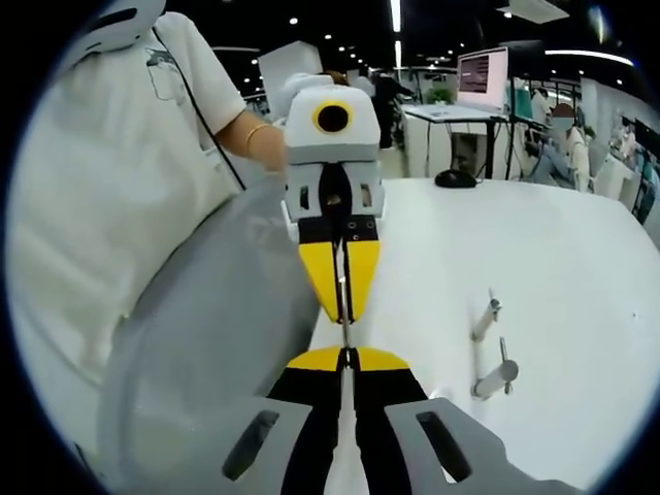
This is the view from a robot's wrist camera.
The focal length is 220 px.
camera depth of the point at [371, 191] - 0.157 m
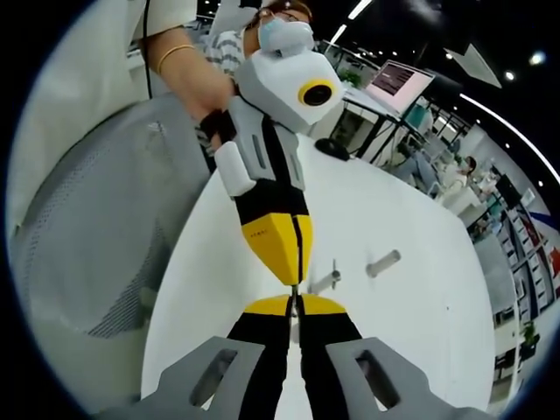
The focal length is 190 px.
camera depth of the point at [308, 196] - 0.355 m
